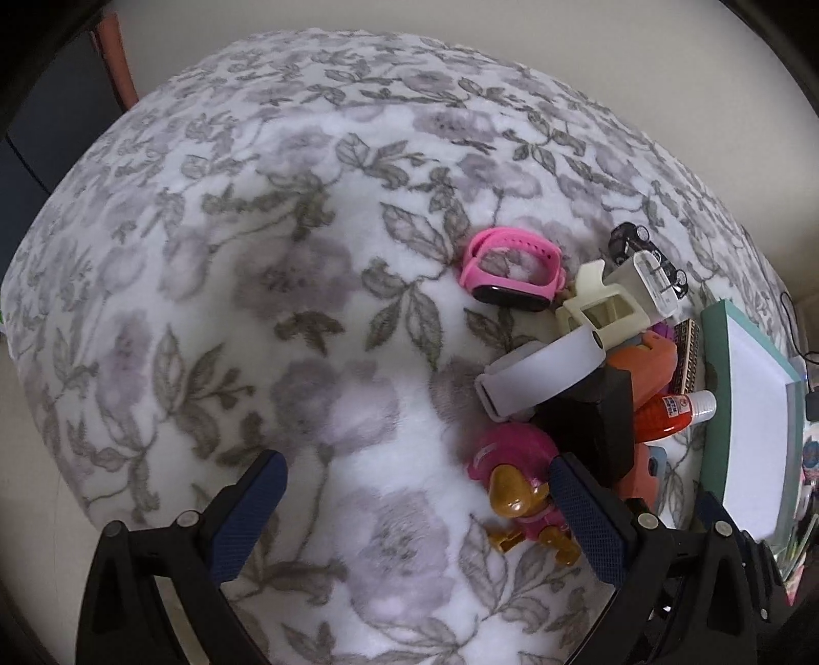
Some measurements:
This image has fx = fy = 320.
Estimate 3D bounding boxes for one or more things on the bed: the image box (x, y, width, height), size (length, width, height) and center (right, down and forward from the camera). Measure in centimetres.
pink fitness band: [459, 228, 107, 84], [6.6, 5.2, 1.6], [6.1, -3.8, 17.0] cm

